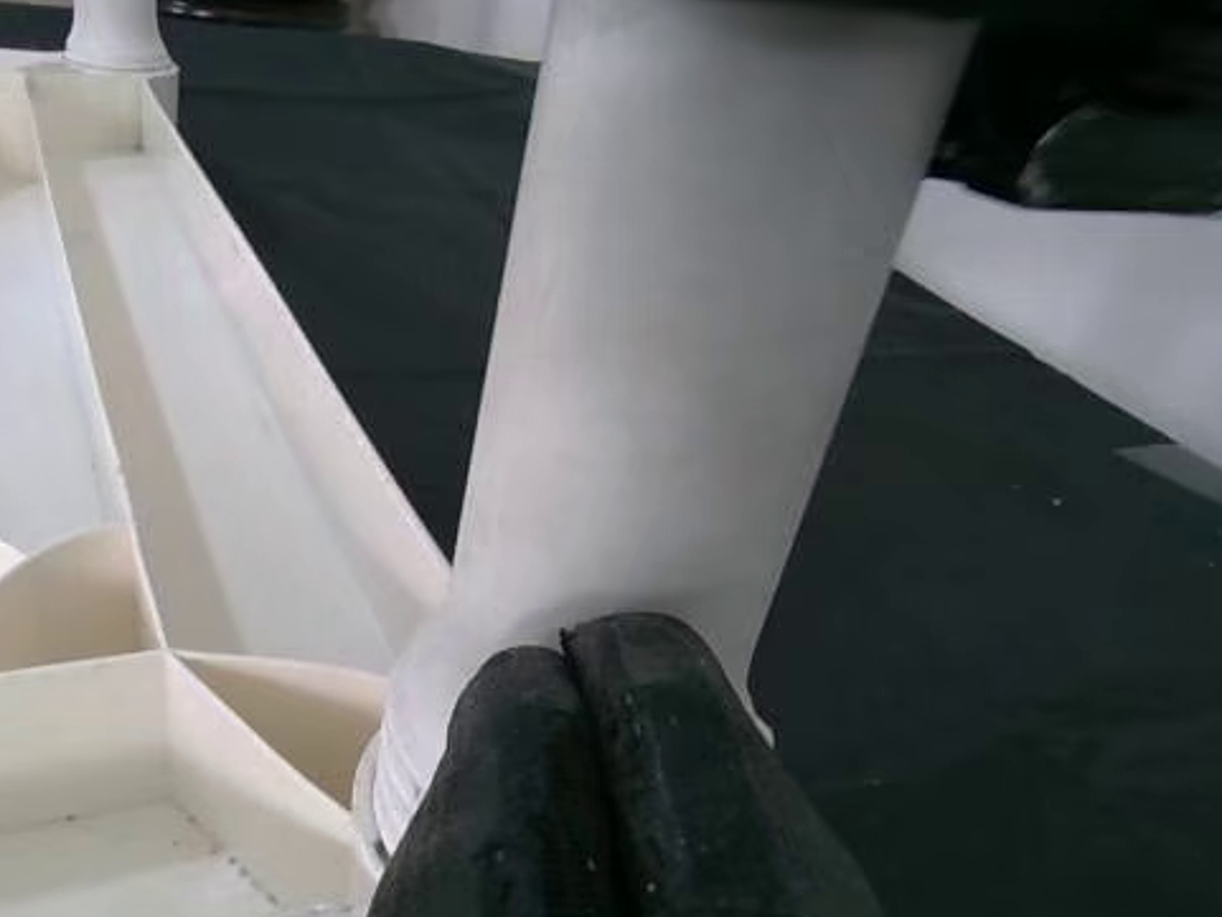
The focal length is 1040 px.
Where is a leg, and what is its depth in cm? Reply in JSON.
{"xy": [699, 339], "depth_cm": 8.4}
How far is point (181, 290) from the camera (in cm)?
30.7
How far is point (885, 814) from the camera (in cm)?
20.7
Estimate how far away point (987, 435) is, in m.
0.367
